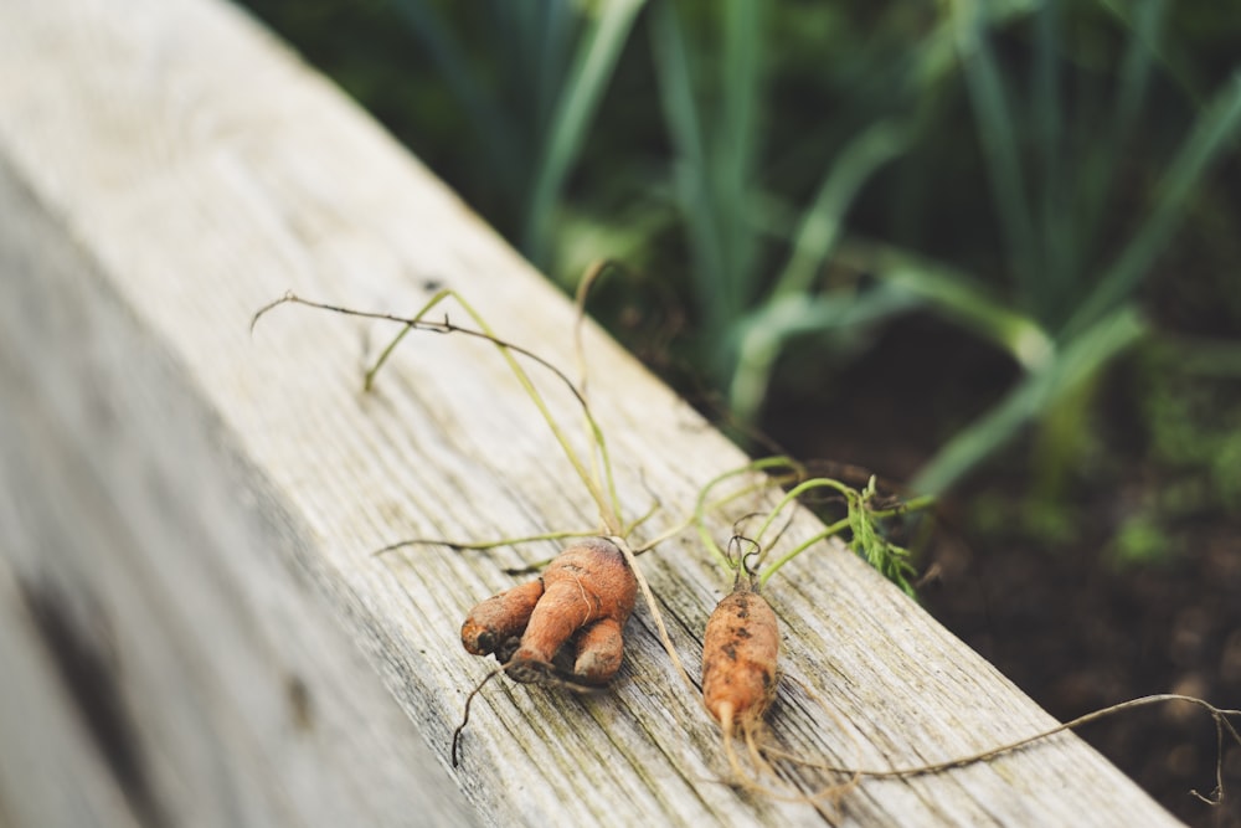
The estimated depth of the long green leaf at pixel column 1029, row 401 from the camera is 66 cm.
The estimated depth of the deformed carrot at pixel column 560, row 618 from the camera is 37 cm.
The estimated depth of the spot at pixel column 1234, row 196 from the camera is 91 cm.
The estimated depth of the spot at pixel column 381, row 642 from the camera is 41 cm.
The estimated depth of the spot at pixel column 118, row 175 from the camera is 57 cm.
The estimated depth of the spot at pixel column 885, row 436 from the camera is 83 cm.
